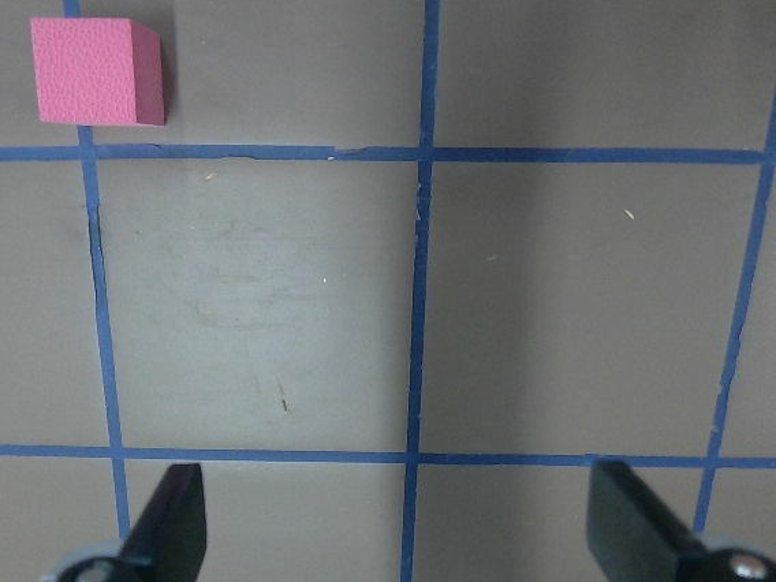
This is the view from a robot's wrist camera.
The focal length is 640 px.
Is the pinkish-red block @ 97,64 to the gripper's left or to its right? Left.
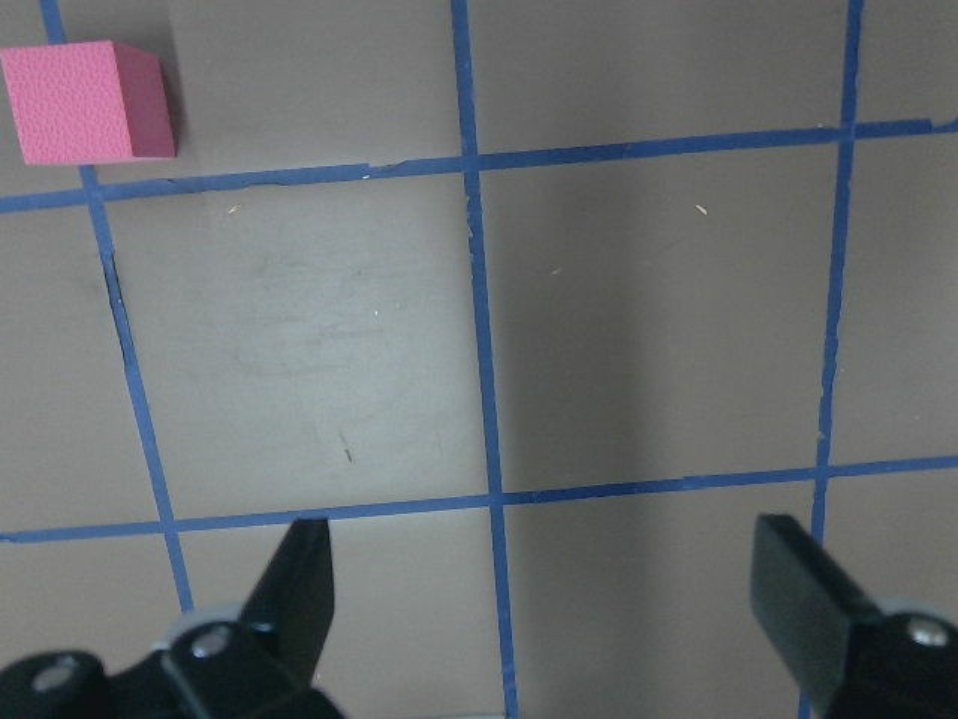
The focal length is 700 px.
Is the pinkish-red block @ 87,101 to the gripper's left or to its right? Left.
